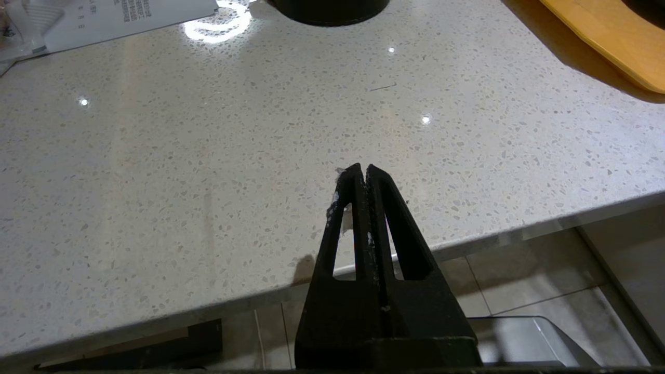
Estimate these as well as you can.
Question: What's the length of the vector from the spot at pixel (x=648, y=345) to the spot at pixel (x=480, y=76) in cm? Answer in a sentence.
Answer: The distance is about 109.7 cm.

Question: What's the z-distance of the spot at pixel (x=162, y=288) from the camera in cm? Tell me briefly.
Answer: Roughly 20.7 cm from the viewpoint.

Question: distance camera the spot at pixel (x=480, y=76)
(Unit: cm) Answer in a sentence.
Answer: The spot at pixel (x=480, y=76) sits about 30.0 cm away.

